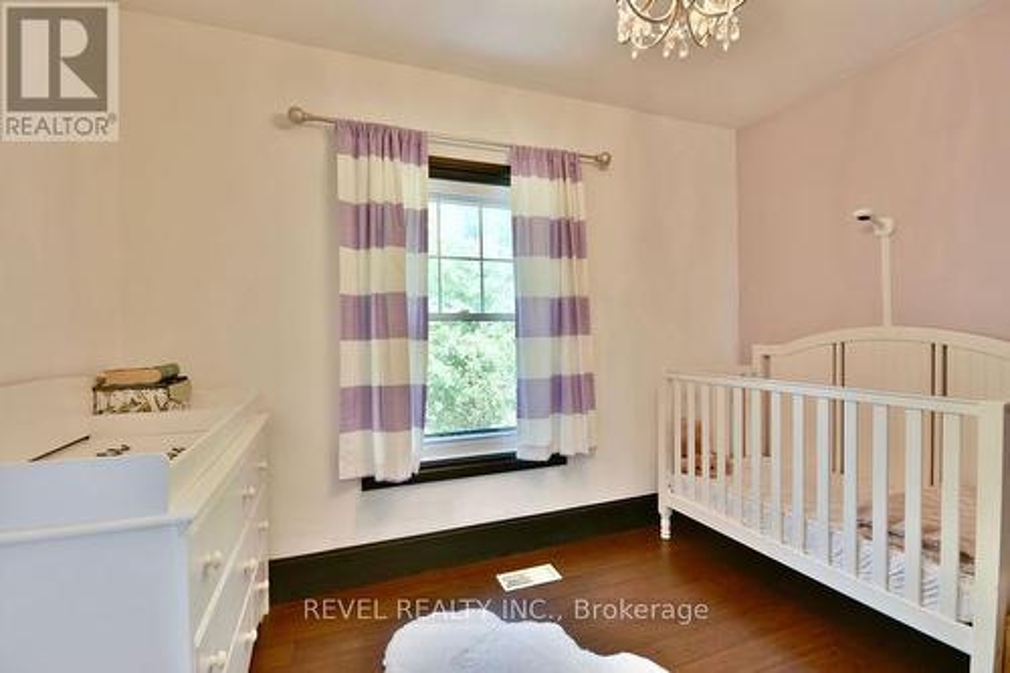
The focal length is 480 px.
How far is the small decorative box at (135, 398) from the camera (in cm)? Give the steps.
Edge pixels: (92, 404), (191, 391)
True size ~ 29.1 cm
Size in the image = sqrt((191 - 92)**2 + (404 - 391)**2) = 100 px
Depth = focal length * true size / size in the image = 480 * 29.1 / 100 = 139.7 cm
